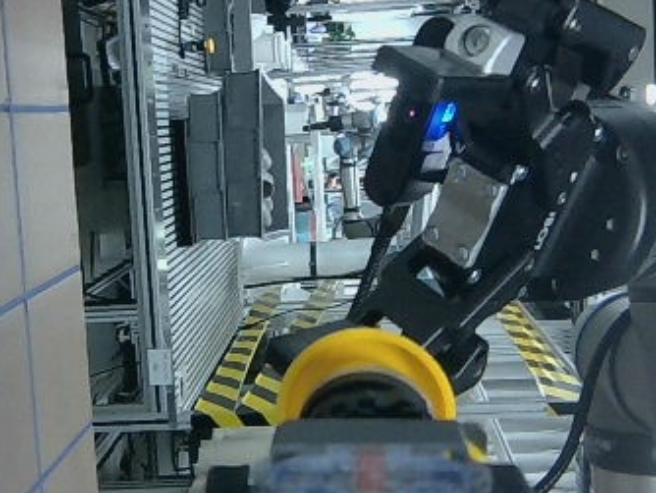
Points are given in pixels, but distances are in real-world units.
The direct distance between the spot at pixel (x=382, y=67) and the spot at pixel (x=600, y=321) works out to 9.5 inches.
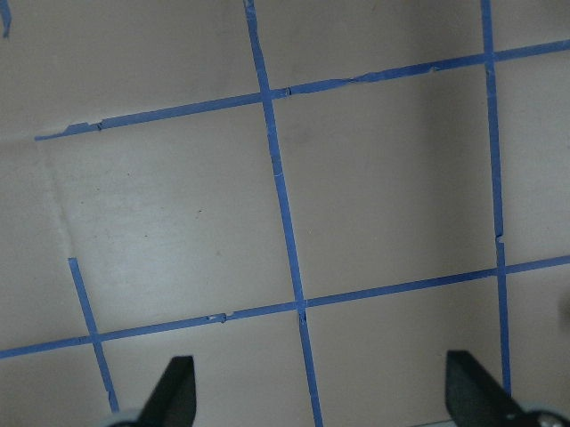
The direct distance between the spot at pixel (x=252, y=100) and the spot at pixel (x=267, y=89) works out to 0.8 inches.
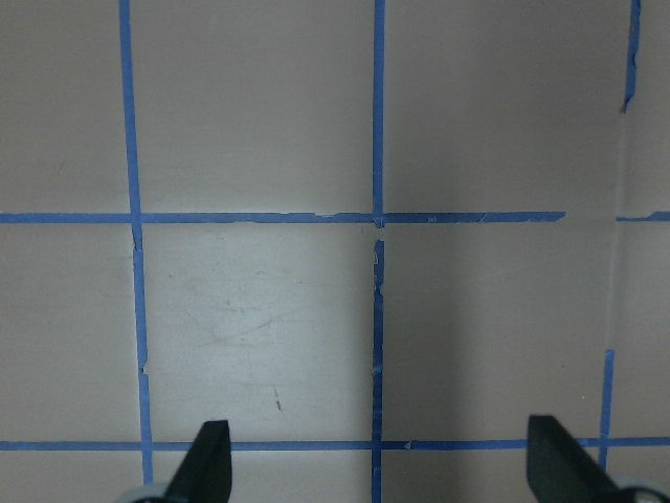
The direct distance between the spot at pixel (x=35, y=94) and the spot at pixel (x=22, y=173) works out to 3.0 inches.
